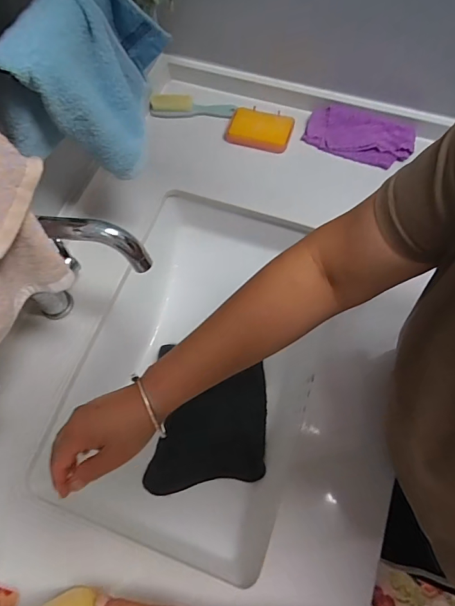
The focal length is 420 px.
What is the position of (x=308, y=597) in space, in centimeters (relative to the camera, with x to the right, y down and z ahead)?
(9.3, 33.8, 47.7)

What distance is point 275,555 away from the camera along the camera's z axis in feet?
1.65

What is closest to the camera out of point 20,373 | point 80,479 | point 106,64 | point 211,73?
point 80,479

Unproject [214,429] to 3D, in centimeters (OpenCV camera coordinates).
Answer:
(-2.2, 21.1, 69.2)

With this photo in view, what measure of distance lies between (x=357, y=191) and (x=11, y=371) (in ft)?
2.29

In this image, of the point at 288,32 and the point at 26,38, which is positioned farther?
the point at 288,32

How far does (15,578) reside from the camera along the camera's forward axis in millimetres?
502

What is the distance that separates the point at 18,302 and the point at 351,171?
25.32 inches

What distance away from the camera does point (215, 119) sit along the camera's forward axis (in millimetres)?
776

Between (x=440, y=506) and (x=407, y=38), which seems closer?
(x=440, y=506)

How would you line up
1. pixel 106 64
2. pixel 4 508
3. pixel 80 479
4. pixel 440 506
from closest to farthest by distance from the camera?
pixel 440 506
pixel 80 479
pixel 106 64
pixel 4 508

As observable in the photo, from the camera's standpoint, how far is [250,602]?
0.49 meters

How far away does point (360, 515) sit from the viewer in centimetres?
50.6

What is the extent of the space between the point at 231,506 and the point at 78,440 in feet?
1.05

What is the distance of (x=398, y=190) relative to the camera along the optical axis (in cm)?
32.2

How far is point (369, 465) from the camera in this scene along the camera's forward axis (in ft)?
1.73

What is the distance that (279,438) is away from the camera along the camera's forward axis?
25.18 inches

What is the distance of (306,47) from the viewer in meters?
0.77

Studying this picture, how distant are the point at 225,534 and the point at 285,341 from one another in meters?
0.33

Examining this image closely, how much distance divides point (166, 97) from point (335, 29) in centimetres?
33.4

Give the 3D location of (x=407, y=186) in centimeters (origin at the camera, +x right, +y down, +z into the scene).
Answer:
(13.8, -8.9, 31.8)

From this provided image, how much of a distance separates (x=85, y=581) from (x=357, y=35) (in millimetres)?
983

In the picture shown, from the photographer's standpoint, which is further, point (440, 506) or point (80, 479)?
point (80, 479)
